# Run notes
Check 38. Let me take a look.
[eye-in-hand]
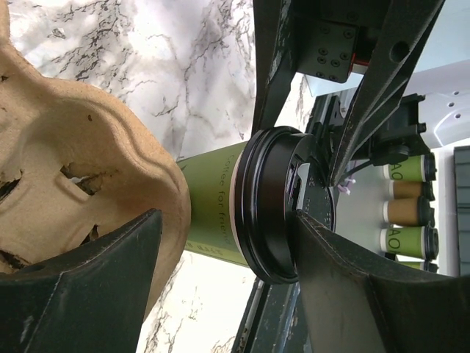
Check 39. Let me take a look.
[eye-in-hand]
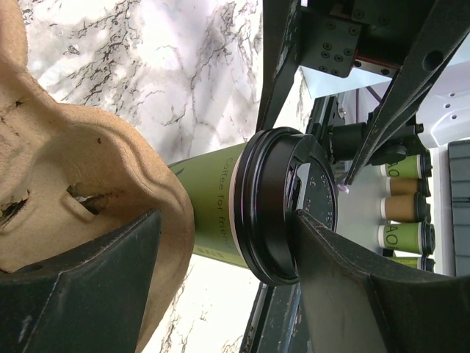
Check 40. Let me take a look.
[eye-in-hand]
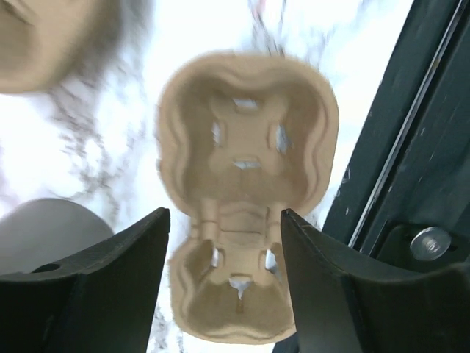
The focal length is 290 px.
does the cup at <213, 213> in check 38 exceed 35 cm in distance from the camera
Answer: No.
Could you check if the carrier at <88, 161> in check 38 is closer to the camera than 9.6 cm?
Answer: No.
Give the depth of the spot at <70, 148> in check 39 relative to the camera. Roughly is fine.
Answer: 12 cm.
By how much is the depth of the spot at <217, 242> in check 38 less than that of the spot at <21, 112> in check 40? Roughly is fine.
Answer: 6 cm.
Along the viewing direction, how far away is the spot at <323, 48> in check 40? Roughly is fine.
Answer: 19 cm.
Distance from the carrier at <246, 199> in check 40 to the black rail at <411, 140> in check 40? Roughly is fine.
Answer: 13 cm.
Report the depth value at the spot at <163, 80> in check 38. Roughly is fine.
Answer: 23 cm.
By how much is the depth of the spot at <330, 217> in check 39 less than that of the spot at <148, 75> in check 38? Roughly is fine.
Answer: 5 cm.
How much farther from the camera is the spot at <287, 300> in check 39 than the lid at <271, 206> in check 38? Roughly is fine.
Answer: 24 cm.
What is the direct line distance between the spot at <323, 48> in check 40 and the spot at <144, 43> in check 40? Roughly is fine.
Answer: 12 cm.
